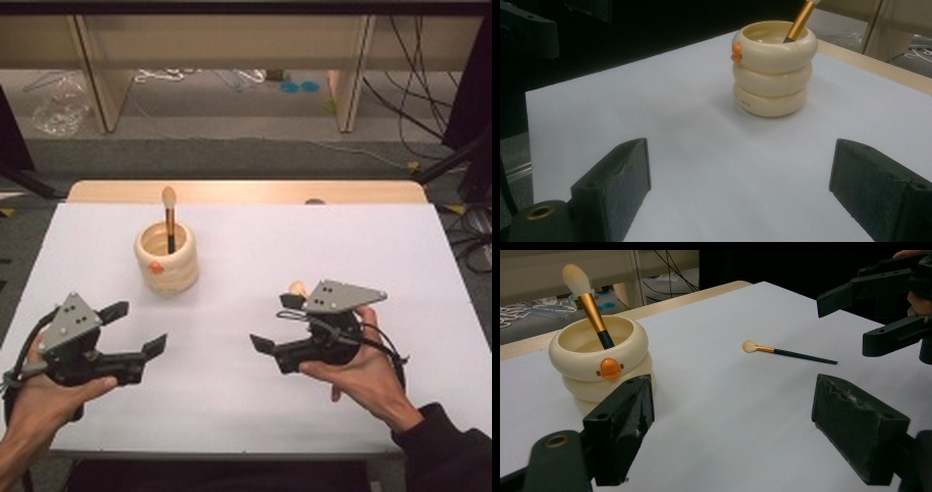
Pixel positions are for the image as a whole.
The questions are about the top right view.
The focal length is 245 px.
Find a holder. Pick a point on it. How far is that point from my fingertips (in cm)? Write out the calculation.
Where the fingertips would meet: pixel (736, 149), depth ≈ 11.2 cm
Holder: pixel (774, 67), depth ≈ 27.6 cm
Forward = object depth - fingertip depth = 27.6 - 11.2 = 16.4 cm
Right of the fingertips ≈ 5.6 cm
Down from the fingertips ≈ -8.2 cm
Distance = √(forward² + right² + down²) = √(16.4² + 5.6² + (-8.2)²) = 19.2 cm
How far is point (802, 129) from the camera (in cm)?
31.0
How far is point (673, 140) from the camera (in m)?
0.308
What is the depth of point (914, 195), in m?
0.057
